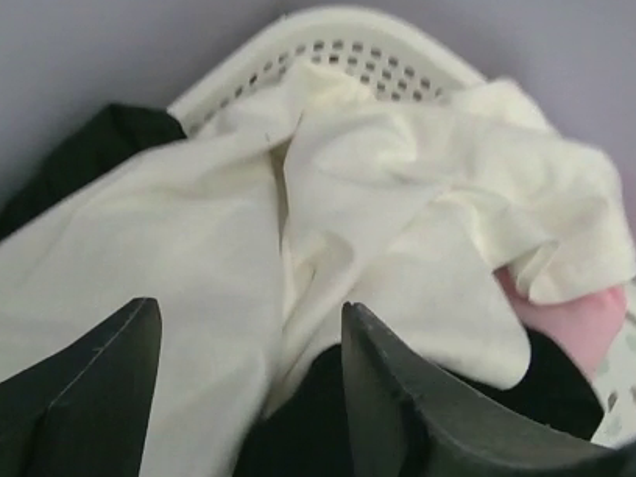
Given the cream-white t-shirt at (228, 225) and pixel (368, 109), return the one closer to the camera.
the cream-white t-shirt at (228, 225)
Compared with the white basket at (351, 38), is the black tee at (88, 153) farther from the camera?
nope
In this picture, how far from the camera is the light pink tee at (569, 325)?
~0.319 meters
The black tee at (88, 153) is how far from the white basket at (351, 38)?
~0.163 meters
For this photo, is pixel (328, 426) or pixel (155, 25) closer to the camera?
pixel (328, 426)
Calculate the distance from the light pink tee at (569, 325) to the cream-white t-shirt at (228, 225).
~0.181 meters
closer one? pixel (5, 234) / pixel (21, 468)
pixel (21, 468)
How far does pixel (438, 206) lie from the point of view of this shot?
~0.322 meters
